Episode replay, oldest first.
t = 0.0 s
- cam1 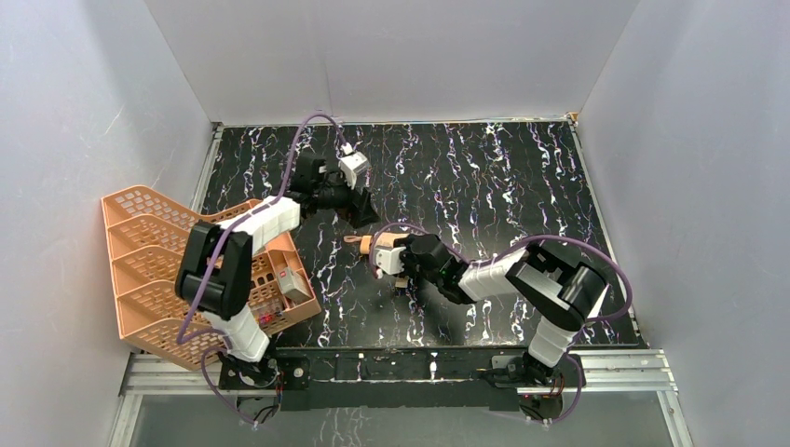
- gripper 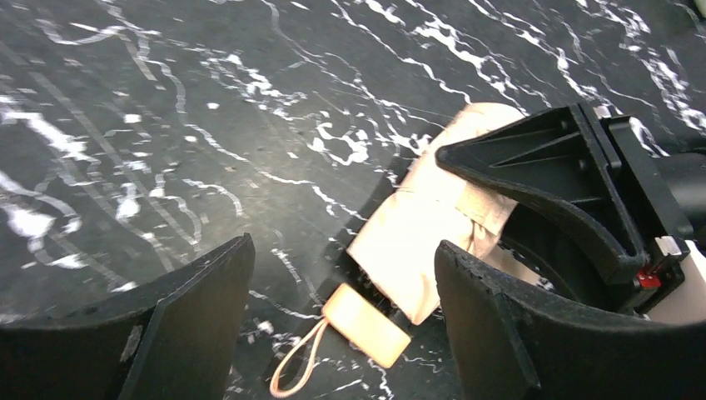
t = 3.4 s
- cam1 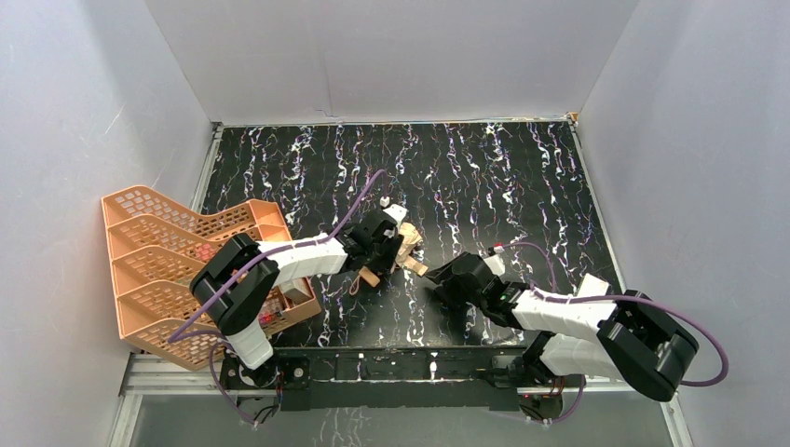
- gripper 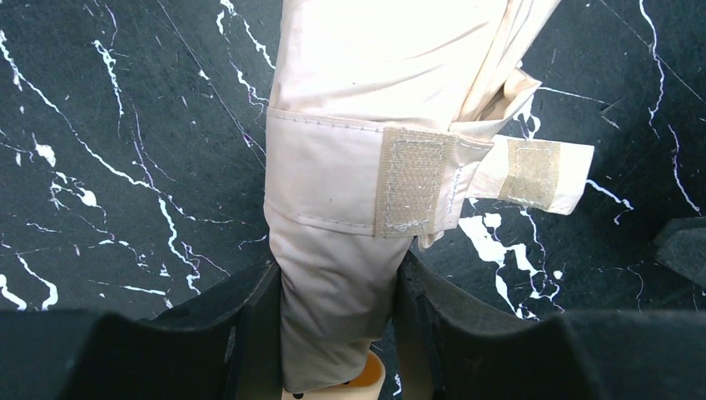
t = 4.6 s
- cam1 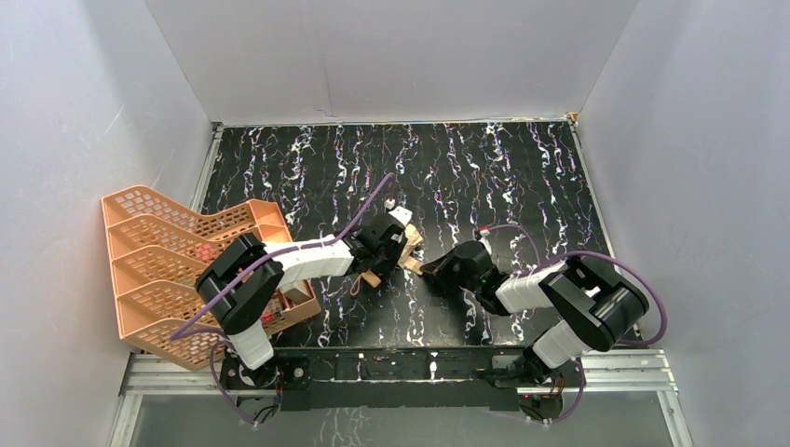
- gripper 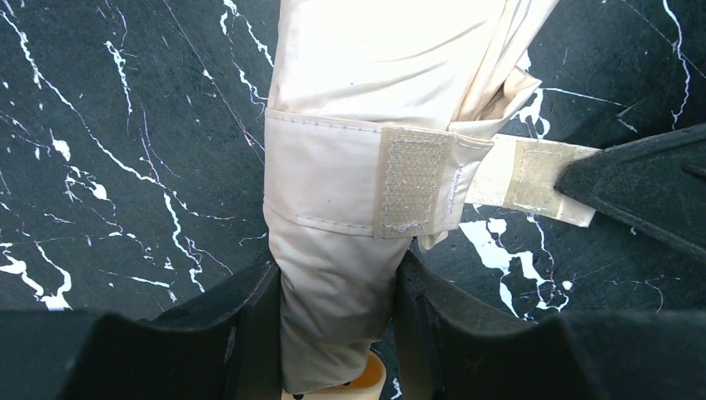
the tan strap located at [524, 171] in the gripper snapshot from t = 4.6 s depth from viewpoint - 141 mm
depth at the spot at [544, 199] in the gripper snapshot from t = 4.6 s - 143 mm
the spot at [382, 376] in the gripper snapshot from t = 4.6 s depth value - 154 mm
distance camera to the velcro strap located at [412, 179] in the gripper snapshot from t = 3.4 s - 96 mm
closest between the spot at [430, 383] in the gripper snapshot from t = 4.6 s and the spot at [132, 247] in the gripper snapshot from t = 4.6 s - the spot at [430, 383] in the gripper snapshot from t = 4.6 s
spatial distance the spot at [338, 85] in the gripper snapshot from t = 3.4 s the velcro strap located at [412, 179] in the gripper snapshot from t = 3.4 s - 31 mm
